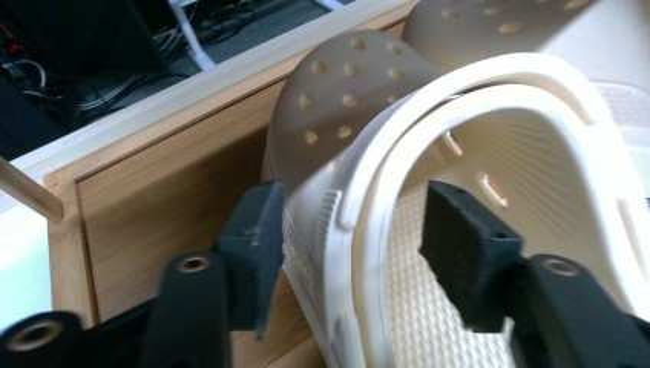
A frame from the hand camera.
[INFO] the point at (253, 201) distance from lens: 0.089 m
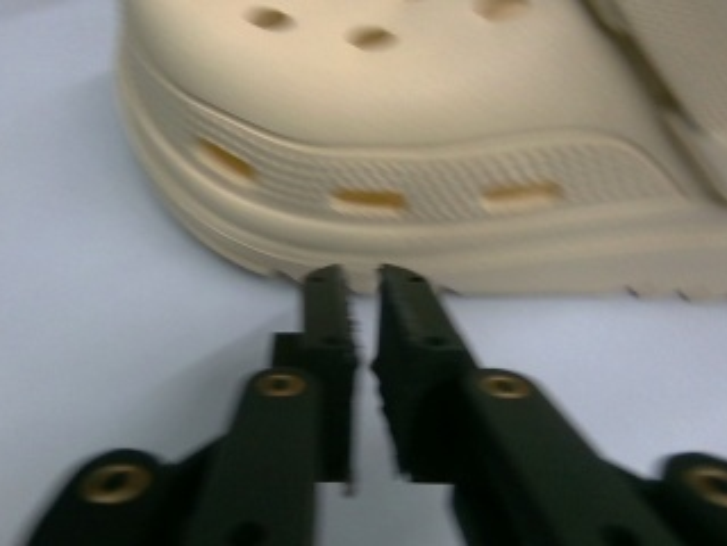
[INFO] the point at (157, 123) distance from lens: 0.122 m
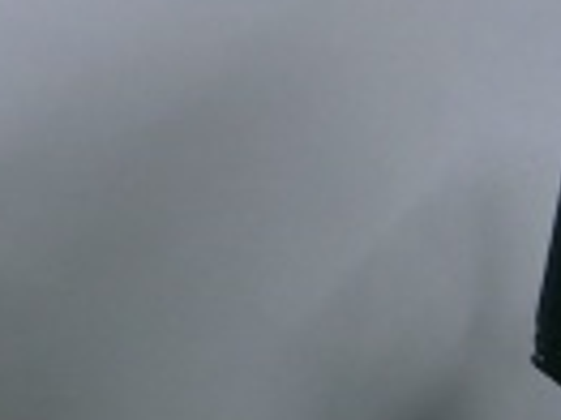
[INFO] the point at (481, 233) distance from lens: 0.136 m
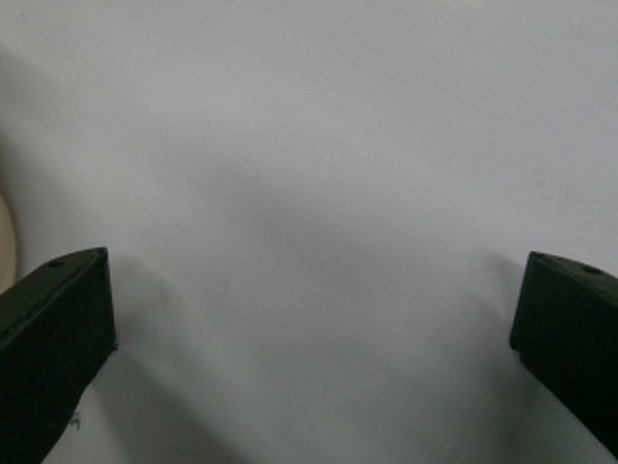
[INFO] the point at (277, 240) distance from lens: 0.135 m
